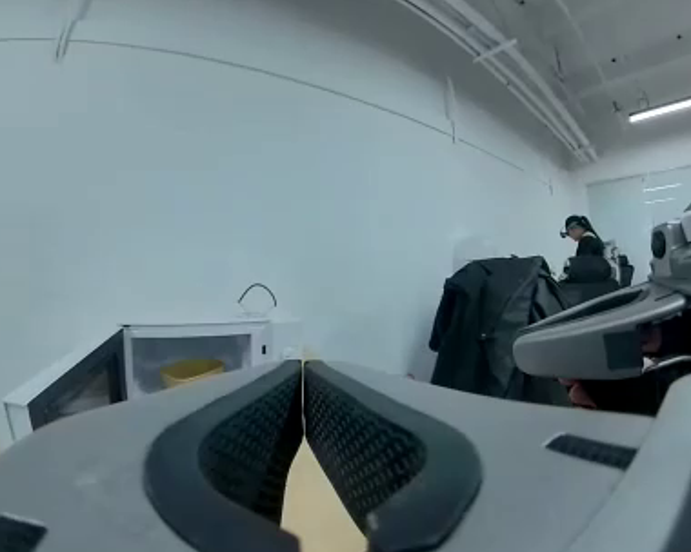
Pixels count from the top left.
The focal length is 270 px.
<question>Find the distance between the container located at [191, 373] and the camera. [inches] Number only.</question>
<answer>26.4</answer>
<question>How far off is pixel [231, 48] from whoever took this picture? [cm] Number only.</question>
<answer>97.0</answer>
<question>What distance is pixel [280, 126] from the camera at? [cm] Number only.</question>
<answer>116.6</answer>
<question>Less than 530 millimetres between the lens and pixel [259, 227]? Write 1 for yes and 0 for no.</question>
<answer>0</answer>
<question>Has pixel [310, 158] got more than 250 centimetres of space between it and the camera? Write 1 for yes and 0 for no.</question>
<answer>0</answer>
